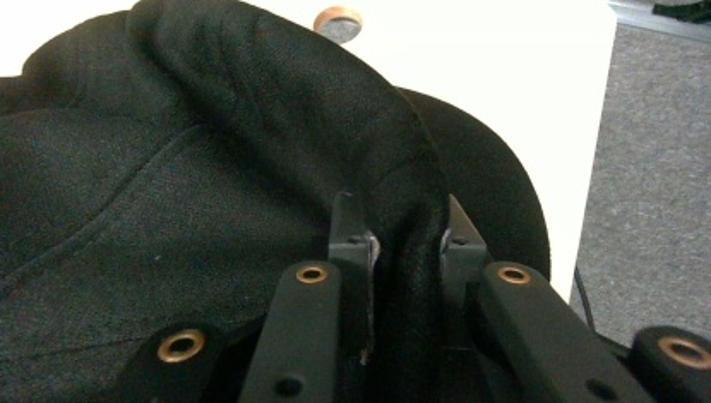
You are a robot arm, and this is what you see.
how much further is the point at (579, 21) than the point at (410, 227) from the cam Just about 24.4 cm.
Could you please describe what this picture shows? A robot gripper is pinching a fold of black fabric that lies on a white surface, with grey carpet visible to the right.
How far back from the lens is the point at (338, 21)? It's about 36.7 cm away.
For this image, determine the depth of the point at (674, 119). I'd estimate 89.7 cm.
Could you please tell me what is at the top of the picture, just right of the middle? A small round object with an orange-brown rim
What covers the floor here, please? Grey carpet
